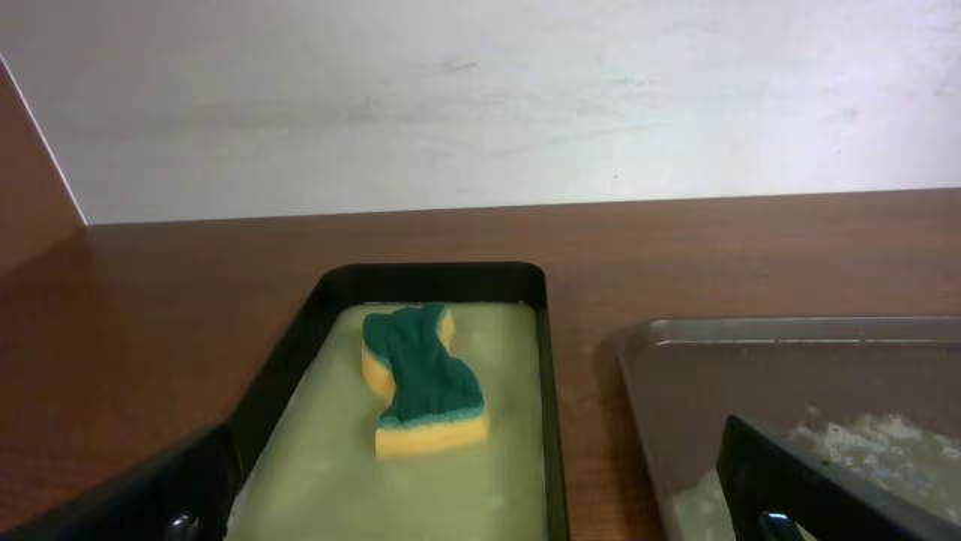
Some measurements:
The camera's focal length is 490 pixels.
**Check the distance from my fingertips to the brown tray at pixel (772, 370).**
0.322 m

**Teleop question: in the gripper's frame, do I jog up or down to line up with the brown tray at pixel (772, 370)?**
Down

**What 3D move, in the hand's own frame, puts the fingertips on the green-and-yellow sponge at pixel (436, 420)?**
Left: 0.026 m, down: 0.129 m, forward: 0.145 m

